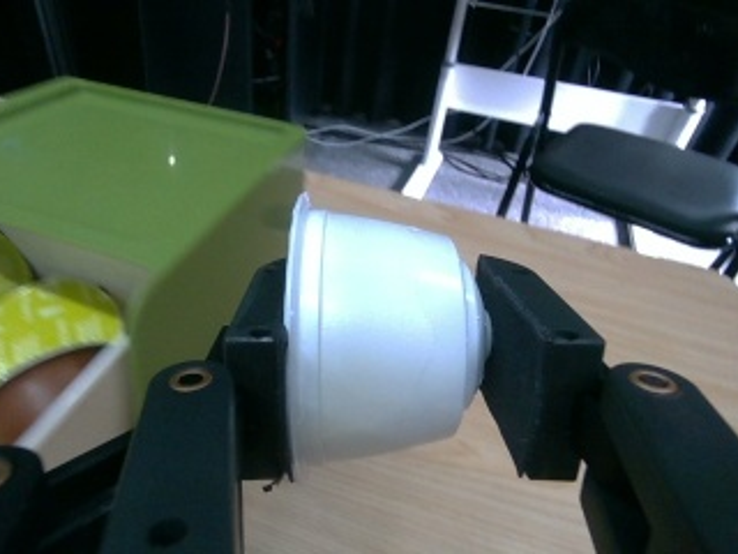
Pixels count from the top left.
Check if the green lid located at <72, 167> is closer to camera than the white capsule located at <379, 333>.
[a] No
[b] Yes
a
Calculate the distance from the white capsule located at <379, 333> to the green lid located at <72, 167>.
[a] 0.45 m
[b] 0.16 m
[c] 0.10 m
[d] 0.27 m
b
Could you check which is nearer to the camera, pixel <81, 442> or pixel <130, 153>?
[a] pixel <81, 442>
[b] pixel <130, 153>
a
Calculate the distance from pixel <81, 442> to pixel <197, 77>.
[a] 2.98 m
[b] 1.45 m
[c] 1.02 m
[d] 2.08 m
b
